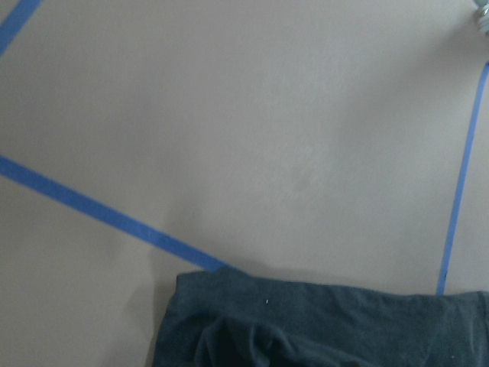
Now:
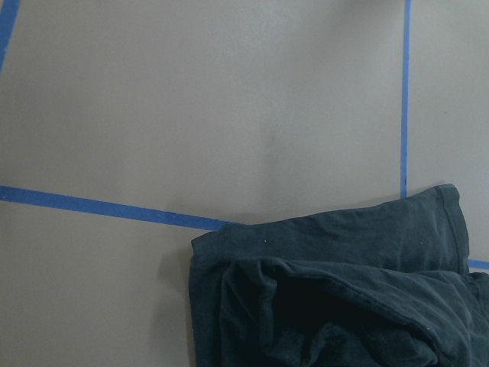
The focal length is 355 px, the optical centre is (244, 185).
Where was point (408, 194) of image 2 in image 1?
[445, 292]
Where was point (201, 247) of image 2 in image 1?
[186, 286]
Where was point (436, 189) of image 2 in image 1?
[479, 295]
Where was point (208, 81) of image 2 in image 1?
[250, 100]
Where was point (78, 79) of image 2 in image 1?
[107, 55]
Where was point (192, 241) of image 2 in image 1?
[179, 276]
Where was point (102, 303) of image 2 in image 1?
[43, 322]
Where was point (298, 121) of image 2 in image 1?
[338, 172]
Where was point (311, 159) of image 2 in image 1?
[343, 219]
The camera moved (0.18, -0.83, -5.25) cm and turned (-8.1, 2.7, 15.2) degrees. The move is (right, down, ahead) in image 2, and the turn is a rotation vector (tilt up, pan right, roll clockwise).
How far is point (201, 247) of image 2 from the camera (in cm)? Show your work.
Same point in image 1: (186, 286)
Lens distortion: small
Corrected for the turn = (186, 286) rotated by (8.1, -2.7, -15.2) degrees = (192, 248)
Parallax in x = 192 - 201 = -9 px, too small to triangulate
Estimated depth ≈ 28.2 cm
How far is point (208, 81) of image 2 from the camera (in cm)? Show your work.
Same point in image 1: (250, 100)
Lens distortion: small
Corrected for the turn = (250, 100) rotated by (8.1, -2.7, -15.2) degrees = (203, 49)
Parallax in y = 49 - 81 = -32 px
Pixels from centre = 49 - 185 = -136 px
Depth = (focal length · move down - pixels from centre · move ahead) / parallax = (355 · (-0.83) - (-136) · (-5.25)) / (-32) = (-294.65 - 714) / (-32) = -1008.65 / (-32) = 31.5 cm
